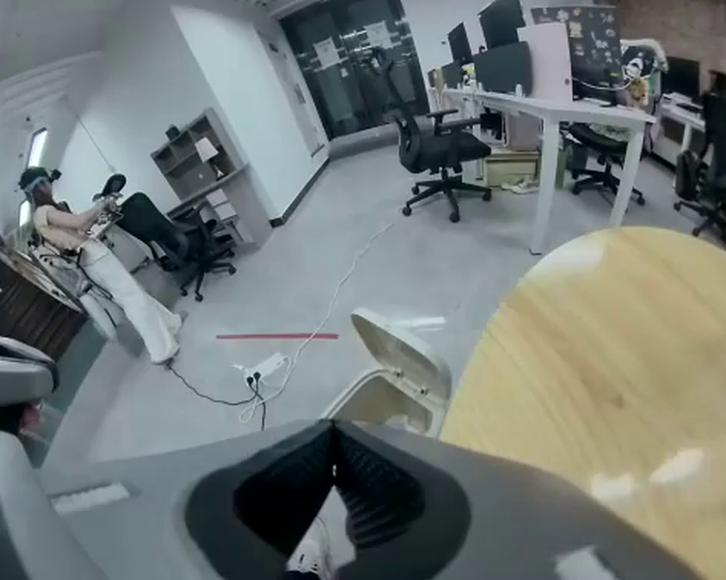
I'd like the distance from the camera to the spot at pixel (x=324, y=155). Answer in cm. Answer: About 361.3 centimetres
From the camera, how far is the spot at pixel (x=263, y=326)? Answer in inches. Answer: About 50.8 inches
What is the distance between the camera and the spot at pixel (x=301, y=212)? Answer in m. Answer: About 2.401 metres
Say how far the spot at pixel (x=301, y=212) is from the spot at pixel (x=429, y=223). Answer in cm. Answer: About 142.0 centimetres
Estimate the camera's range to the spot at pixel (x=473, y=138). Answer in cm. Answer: About 143.7 centimetres
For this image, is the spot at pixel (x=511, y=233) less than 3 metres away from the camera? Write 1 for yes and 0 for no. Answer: 1
